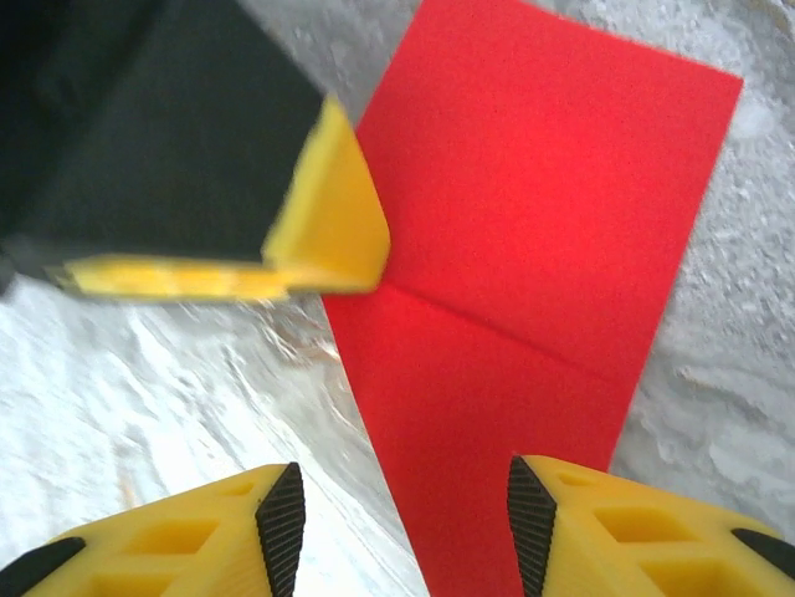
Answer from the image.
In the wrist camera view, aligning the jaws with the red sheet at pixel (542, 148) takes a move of 42 mm right and 51 mm up.
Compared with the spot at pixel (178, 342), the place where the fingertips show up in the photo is lower.
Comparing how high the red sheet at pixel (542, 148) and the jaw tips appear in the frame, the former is higher.
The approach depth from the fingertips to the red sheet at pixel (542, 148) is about 79 mm.
